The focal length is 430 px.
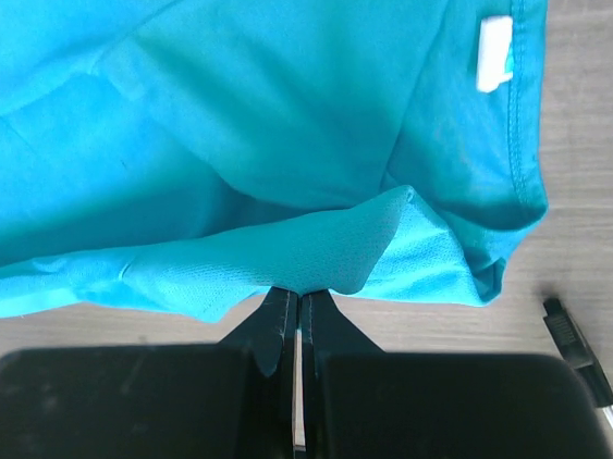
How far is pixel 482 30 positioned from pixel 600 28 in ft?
0.146

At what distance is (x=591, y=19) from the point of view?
0.164m

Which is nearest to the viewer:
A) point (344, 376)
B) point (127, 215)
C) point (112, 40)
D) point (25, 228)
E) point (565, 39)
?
point (344, 376)

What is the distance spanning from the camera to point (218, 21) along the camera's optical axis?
0.194 metres

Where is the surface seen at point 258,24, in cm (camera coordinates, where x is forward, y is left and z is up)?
(19.1, 2.2, 9.2)

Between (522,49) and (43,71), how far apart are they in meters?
0.235

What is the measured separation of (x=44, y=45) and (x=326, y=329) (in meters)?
0.220

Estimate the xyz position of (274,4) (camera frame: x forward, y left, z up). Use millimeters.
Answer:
(185, 14, 98)

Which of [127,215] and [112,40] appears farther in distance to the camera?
[127,215]

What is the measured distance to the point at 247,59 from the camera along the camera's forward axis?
0.201m

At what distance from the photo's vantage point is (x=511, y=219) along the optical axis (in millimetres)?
218

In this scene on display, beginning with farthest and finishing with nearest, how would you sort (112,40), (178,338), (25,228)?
(178,338) > (25,228) > (112,40)

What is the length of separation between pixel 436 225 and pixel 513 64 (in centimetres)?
7.6

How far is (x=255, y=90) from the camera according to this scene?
0.685 ft

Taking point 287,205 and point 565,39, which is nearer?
point 565,39

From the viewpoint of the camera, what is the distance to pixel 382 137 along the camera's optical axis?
0.212 meters

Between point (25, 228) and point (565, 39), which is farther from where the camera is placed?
point (25, 228)

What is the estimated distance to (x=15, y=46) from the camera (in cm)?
22.1

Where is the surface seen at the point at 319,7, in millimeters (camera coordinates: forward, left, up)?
(182, -6, 96)

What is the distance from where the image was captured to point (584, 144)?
0.194 metres

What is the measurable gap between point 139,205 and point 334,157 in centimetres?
12.6

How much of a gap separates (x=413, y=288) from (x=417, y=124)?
0.085m

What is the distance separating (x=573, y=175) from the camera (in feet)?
0.670
